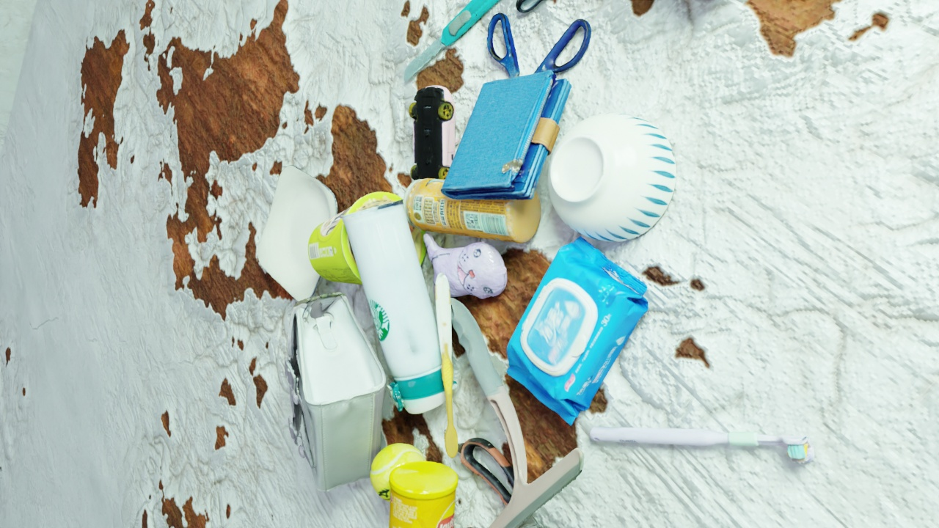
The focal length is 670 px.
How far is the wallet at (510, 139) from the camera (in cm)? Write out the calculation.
Opposite edges: (530, 74), (487, 199)
True size across the view ≈ 12.8 cm
Apparent size = √((530 − 487)² + (199 − 74)²) = 132 px
Depth = focal length × true size / apparent size = 670 × 12.8 / 132 = 65.0 cm
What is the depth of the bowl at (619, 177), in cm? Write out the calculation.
Opposite edges: (547, 177), (675, 177)
True size across the view ≈ 11.3 cm
Apparent size = 675 − 547 = 128 px
Depth = focal length × true size / apparent size = 670 × 11.3 / 128 = 59.1 cm
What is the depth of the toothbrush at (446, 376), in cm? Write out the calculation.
Opposite edges: (441, 273), (450, 457)
True size across the view ≈ 19.3 cm
Apparent size = √((450 − 441)² + (457 − 273)²) = 184 px
Depth = focal length × true size / apparent size = 670 × 19.3 / 184 = 70.3 cm
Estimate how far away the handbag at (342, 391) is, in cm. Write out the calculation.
Opposite edges: (334, 292), (341, 484)
True size across the view ≈ 22.2 cm
Apparent size = √((341 − 334)² + (484 − 292)²) = 192 px
Depth = focal length × true size / apparent size = 670 × 22.2 / 192 = 77.5 cm
